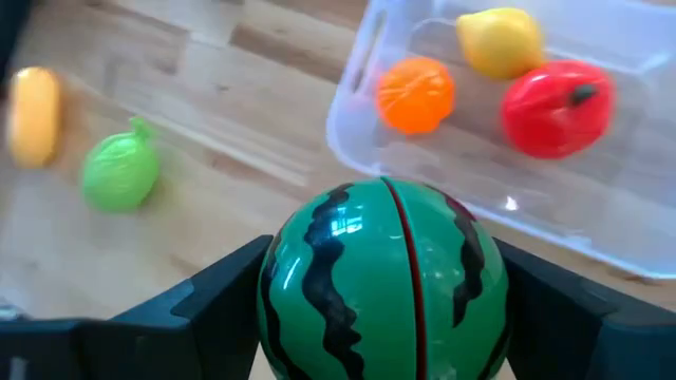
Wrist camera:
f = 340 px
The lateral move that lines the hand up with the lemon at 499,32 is 9 cm to the right.
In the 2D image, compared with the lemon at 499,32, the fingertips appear lower.
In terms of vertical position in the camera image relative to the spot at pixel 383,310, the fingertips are further up.
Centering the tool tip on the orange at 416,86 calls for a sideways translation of 4 cm to the right.
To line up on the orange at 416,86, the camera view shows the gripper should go up.
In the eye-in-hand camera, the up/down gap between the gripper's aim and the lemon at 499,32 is 7 cm up.
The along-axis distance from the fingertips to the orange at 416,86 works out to 14 cm.
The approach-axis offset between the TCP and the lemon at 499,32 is 14 cm.
